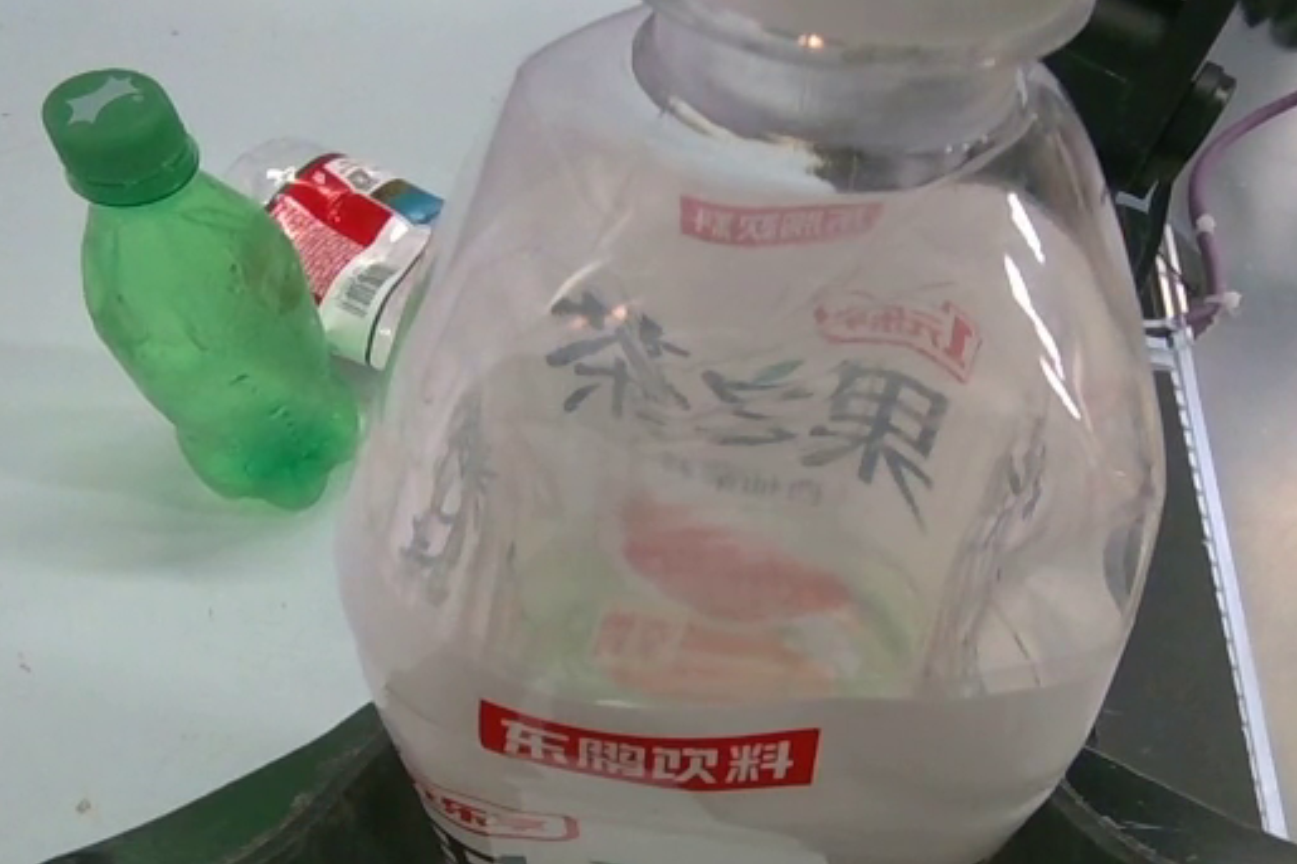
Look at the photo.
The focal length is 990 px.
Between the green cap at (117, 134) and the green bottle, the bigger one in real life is the green bottle.
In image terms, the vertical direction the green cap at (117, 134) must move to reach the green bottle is down.
